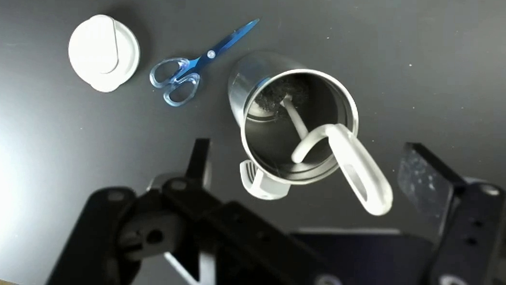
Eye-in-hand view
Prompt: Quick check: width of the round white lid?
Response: 8.8 cm.

